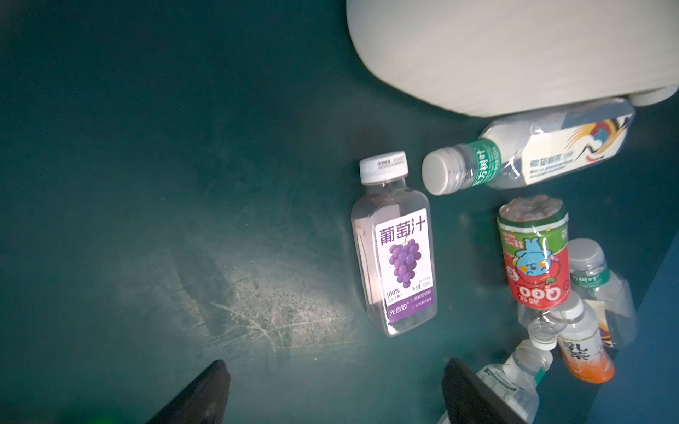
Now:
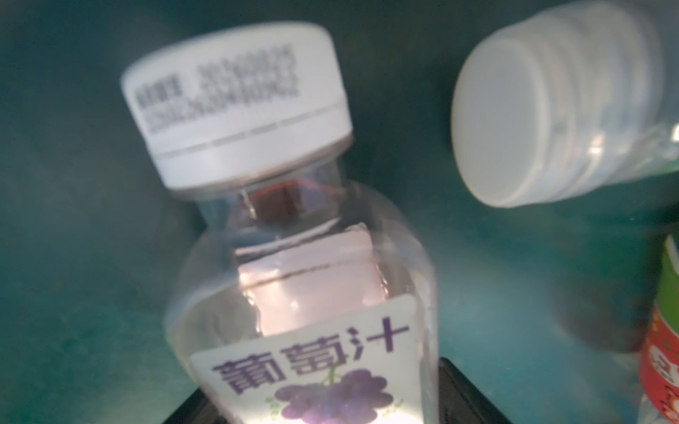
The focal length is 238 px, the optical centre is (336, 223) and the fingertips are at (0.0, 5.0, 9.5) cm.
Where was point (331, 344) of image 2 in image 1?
[407, 224]
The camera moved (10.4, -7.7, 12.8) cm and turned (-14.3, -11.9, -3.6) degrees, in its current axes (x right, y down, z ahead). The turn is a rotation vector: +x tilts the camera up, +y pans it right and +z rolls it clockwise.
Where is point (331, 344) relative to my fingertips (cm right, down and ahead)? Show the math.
Match in image 1: (407, 224)
Lens distortion: small
Corrected for the turn = (407, 224) rotated by (14.3, 11.9, 3.6) degrees = (470, 167)
Disparity in y = 167 - 344 = -177 px
Pixels from centre = 167 - 223 = -56 px
Depth = (focal length * move down - pixels from centre * move ahead) / disparity = (238 * (-7.7) - (-56) * 12.8) / (-177) = (-1832.6 - (-716.8)) / (-177) = -1115.8 / (-177) = 6.3 cm
Right of the camera: about -0.1 cm
Down from the camera: about 3.0 cm
From the fingertips = (right, down, depth) - fingertips = (-0.1, 3.0, 6.3) - (0.0, 5.0, 9.5) = (-0.1, -2.0, -3.2) cm
Between the fingers? no
